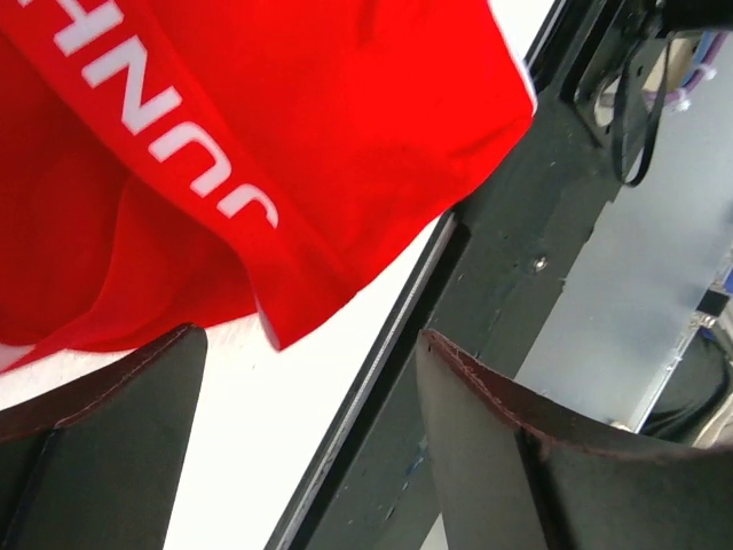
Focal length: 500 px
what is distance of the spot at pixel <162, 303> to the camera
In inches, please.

6.4 in.

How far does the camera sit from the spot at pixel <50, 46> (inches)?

4.6 in.

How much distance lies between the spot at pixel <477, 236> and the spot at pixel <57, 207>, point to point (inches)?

8.5 in.

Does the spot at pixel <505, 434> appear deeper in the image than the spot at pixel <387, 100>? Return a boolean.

False

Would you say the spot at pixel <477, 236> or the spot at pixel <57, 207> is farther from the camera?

The spot at pixel <477, 236>.

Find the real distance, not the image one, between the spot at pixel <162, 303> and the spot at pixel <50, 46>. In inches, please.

3.2 in.

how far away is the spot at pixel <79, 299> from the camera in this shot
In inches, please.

5.6 in.

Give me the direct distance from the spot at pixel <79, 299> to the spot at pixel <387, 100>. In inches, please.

5.0 in.

